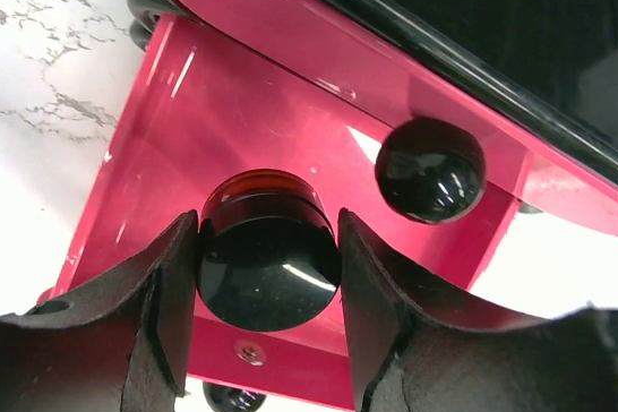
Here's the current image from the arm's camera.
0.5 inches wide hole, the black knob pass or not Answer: No
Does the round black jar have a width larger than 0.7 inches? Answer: Yes
